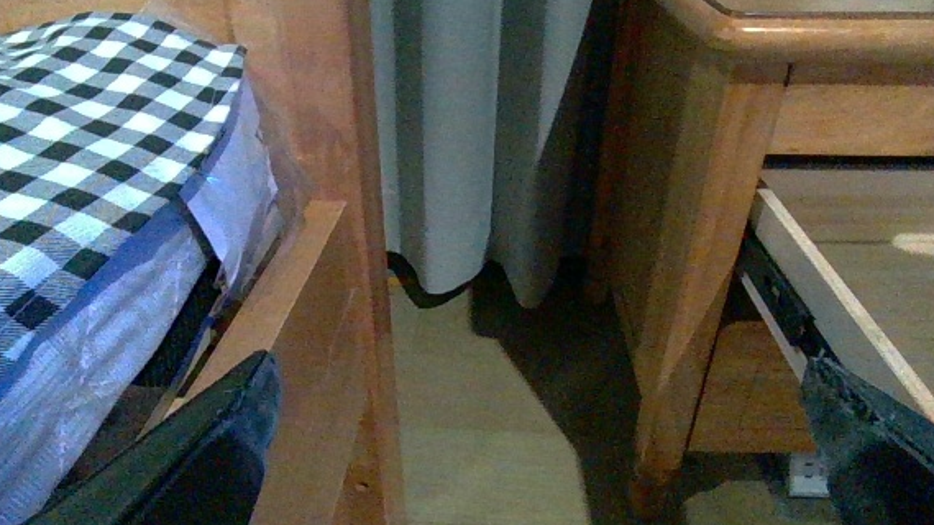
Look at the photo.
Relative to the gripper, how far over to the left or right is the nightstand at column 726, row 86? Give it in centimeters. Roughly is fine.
right: 14
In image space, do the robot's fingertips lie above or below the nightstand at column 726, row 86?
below
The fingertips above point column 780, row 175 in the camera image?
no
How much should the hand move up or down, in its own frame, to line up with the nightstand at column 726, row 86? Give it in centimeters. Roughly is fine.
down: 5
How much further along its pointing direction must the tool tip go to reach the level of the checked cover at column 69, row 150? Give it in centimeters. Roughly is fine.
15
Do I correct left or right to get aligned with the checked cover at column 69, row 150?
left
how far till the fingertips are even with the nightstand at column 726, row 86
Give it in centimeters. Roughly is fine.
31
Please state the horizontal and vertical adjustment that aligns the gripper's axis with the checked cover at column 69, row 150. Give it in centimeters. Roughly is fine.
left: 16, down: 2
